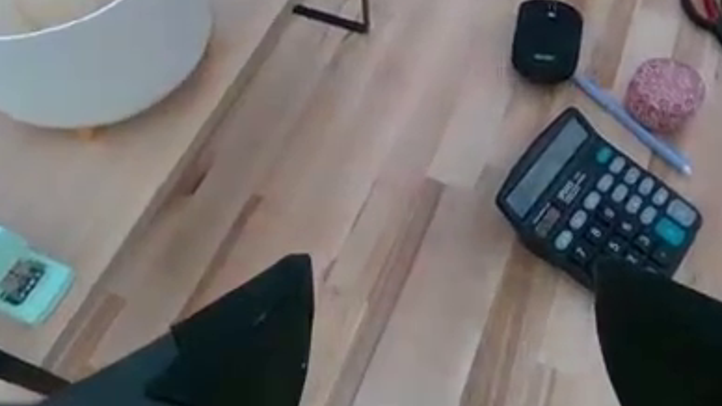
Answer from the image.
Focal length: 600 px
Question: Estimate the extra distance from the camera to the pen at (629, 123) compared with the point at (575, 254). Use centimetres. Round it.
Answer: 9cm.

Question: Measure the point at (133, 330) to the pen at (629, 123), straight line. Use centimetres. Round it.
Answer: 45cm.

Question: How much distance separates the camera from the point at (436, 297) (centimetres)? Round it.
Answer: 47cm.

